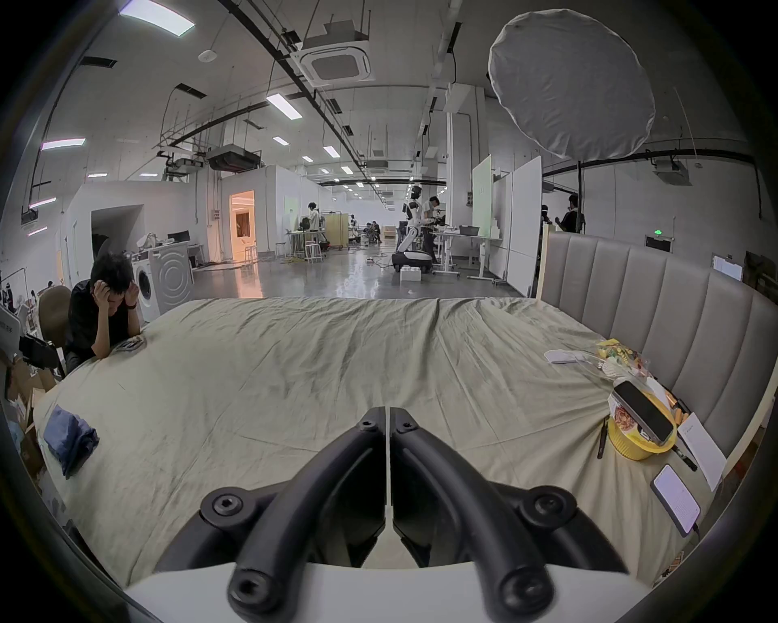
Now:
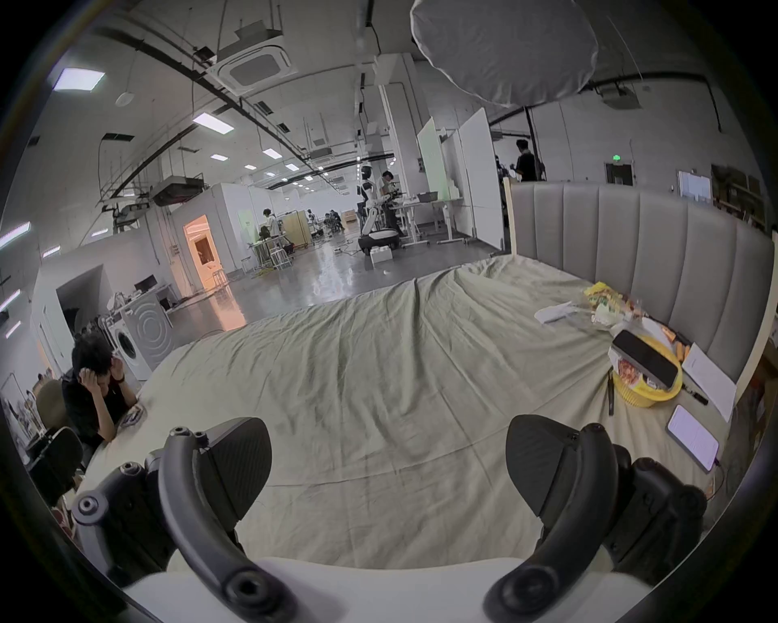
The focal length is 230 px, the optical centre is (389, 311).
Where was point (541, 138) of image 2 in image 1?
[588, 198]
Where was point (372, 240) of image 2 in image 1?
[405, 258]
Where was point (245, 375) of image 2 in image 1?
[254, 338]
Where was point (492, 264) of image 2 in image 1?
[514, 302]
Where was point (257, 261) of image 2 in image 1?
[291, 249]
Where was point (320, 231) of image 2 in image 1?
[357, 238]
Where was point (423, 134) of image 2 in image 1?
[478, 169]
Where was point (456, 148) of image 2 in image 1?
[506, 190]
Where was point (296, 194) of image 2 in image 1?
[343, 197]
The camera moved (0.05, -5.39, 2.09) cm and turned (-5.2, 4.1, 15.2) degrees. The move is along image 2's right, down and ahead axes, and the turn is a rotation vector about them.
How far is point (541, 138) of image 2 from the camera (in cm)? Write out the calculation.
Match in image 1: (588, 198)
Lens distortion: too large to triangulate
Estimated depth ≈ 548.5 cm
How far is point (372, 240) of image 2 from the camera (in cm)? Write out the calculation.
Match in image 1: (405, 258)
Lens distortion: small
Corrected for the turn = (405, 258) rotated by (5.2, -4.1, -15.2) degrees = (371, 236)
Shift in y = 236 - 240 = -4 px, too small to triangulate
Estimated depth ≈ 374.3 cm
